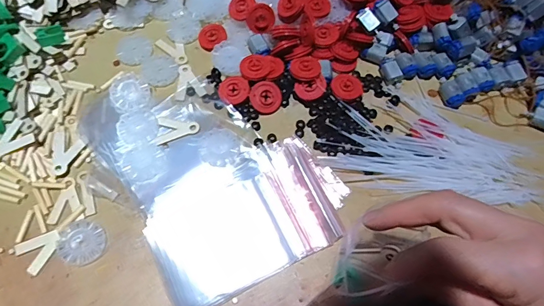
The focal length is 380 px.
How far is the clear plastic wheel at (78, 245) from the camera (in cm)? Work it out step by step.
Opposite edges: (56, 243), (107, 243)
Physical span ~ 4.5 cm
Apparent span = 107 - 56 = 51 px
Distance = focal length * physical span / apparent span = 380 * 4.5 / 51 = 33.5 cm
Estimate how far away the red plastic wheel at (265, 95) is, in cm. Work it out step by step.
Opposite edges: (265, 80), (265, 115)
Physical span ~ 3.5 cm
Apparent span = 115 - 80 = 35 px
Distance = focal length * physical span / apparent span = 380 * 3.5 / 35 = 38.0 cm
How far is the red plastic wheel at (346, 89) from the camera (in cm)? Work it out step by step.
Opposite edges: (330, 87), (363, 87)
Physical span ~ 3.5 cm
Apparent span = 363 - 330 = 33 px
Distance = focal length * physical span / apparent span = 380 * 3.5 / 33 = 40.3 cm
